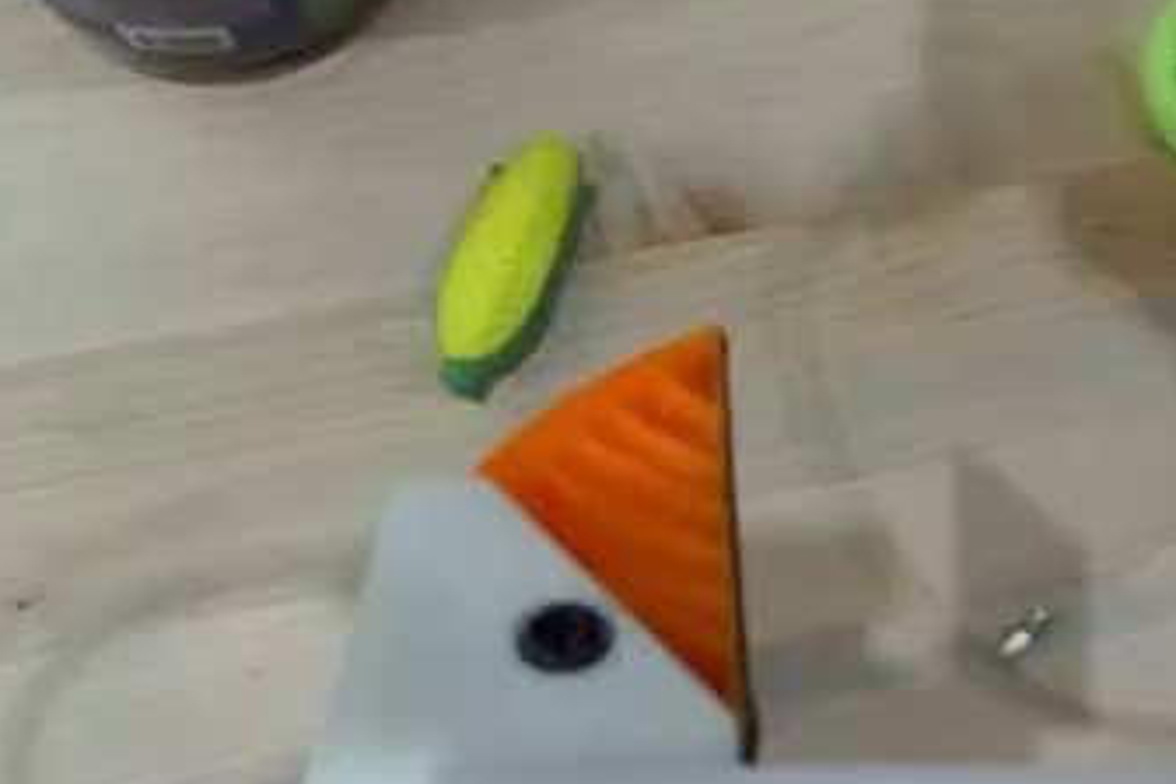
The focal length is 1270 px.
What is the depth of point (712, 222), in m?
0.447
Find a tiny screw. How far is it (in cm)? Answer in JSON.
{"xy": [1023, 631], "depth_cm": 42.6}
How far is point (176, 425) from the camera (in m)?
0.409
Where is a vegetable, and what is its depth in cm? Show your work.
Location: (505, 260)
Edge pixels: (457, 394), (557, 133)
Span in the image = sqrt((557 - 457)**2 + (394 - 133)**2) = 280 px
Real span ~ 9.3 cm
Depth = focal length * real span / span in the image = 1270 * 9.3 / 280 = 42.2 cm
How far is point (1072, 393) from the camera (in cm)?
44.7
